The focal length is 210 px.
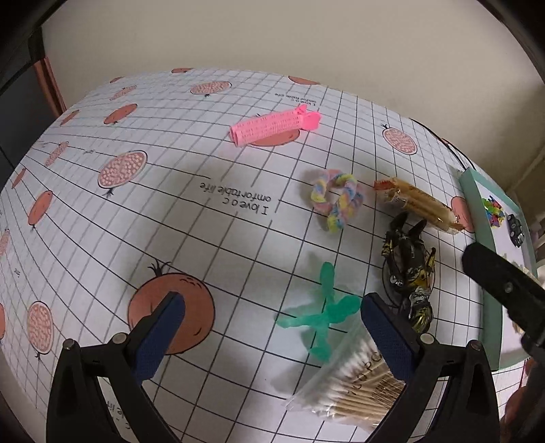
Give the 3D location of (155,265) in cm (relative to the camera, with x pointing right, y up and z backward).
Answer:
(-8.9, -2.4, -14.1)

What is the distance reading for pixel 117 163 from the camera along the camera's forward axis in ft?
0.629

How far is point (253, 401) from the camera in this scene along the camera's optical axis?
4.05 inches

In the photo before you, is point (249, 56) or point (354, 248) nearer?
point (354, 248)

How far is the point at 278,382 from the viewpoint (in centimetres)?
11.1

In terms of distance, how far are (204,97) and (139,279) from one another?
279 millimetres

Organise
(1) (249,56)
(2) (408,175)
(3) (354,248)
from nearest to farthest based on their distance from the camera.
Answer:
(3) (354,248) < (2) (408,175) < (1) (249,56)

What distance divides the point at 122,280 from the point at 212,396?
11.0cm

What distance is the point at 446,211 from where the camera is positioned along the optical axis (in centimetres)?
14.0

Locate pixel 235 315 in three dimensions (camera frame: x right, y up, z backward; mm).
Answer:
(-24, -54, -131)

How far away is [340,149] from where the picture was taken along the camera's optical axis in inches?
8.53

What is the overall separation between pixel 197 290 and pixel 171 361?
5.5cm

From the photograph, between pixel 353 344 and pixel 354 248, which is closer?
pixel 353 344

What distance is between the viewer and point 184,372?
0.108m

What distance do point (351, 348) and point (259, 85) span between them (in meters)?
0.374

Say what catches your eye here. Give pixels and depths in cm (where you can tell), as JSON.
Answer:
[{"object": "pastel scrunchie", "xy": [337, 199]}, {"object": "green propeller toy", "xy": [335, 311], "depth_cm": 13.1}, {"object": "pink hair clip", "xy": [272, 129], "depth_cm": 20.4}, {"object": "checked tablecloth", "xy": [170, 211], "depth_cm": 16.4}, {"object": "biscuit pack", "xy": [417, 204], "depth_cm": 14.5}]

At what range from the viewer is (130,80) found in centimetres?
33.7

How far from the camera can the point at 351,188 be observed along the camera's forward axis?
0.149 m
